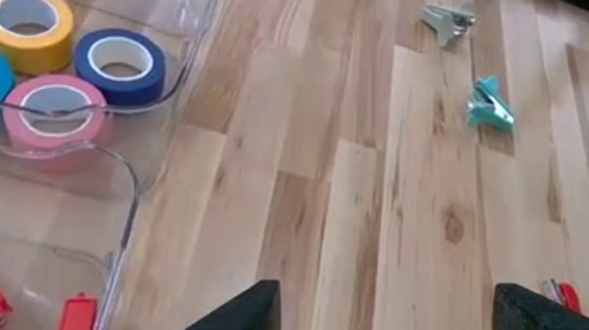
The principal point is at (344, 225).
Q1. Where is the tape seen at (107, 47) located with respect to the camera? Answer as x, y, z in centimeters, with axes x right, y down, z forward.
A1. (-17.4, -13.0, 38.4)

